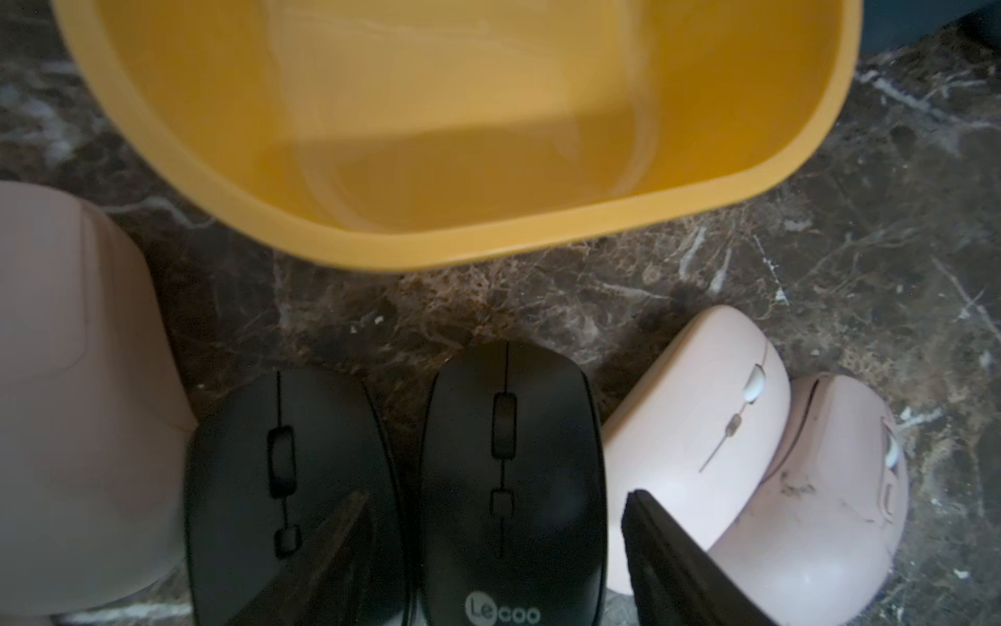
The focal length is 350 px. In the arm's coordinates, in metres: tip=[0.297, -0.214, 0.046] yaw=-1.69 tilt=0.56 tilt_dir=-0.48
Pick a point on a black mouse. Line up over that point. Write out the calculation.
Black mouse: pixel (512, 531)
Spot straight below the gripper: (495, 510)
Error right in the image ~ 0.005 m
Error up in the image ~ -0.004 m
Image right, in the arm's axes = (cos(yaw), sin(yaw)) = (cos(-1.69), sin(-1.69)) = (-0.119, -0.993)
Image up, in the arm's axes = (-sin(yaw), cos(yaw)) = (0.993, -0.119)
Move = error right * image right + error up * image up = 0.005 * (-0.119, -0.993) + (-0.004) * (0.993, -0.119) = (-0.005, -0.004) m
New position = tip + move = (0.297, -0.214) + (-0.005, -0.004) = (0.292, -0.218) m
Distance to move = sqrt((-0.005)**2 + (-0.004)**2) = 0.006 m
Lined up to begin with (within 0.02 m)? 0.006 < 0.02, so yes
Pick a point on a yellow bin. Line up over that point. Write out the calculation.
Yellow bin: pixel (383, 133)
Spot straight below the gripper: (495, 510)
Error right in the image ~ -0.034 m
Error up in the image ~ 0.112 m
Image right, in the arm's axes = (cos(yaw), sin(yaw)) = (cos(-1.69), sin(-1.69)) = (-0.119, -0.993)
Image up, in the arm's axes = (-sin(yaw), cos(yaw)) = (0.993, -0.119)
Move = error right * image right + error up * image up = -0.034 * (-0.119, -0.993) + 0.112 * (0.993, -0.119) = (0.115, 0.020) m
New position = tip + move = (0.297, -0.214) + (0.115, 0.020) = (0.412, -0.194) m
Distance to move = sqrt(0.115**2 + 0.020**2) = 0.117 m
Lined up to begin with (within 0.02 m)? 0.117 >= 0.02, so no
